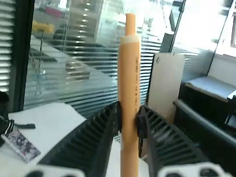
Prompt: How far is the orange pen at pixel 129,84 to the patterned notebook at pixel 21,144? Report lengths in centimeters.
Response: 59.7 centimeters

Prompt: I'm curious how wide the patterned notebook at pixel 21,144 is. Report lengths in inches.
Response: 1.9 inches

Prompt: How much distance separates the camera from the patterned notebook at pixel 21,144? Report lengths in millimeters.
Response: 589 millimeters

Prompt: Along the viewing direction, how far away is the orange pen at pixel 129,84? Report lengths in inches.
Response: 4.7 inches

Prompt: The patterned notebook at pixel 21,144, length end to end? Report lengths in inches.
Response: 4.0 inches

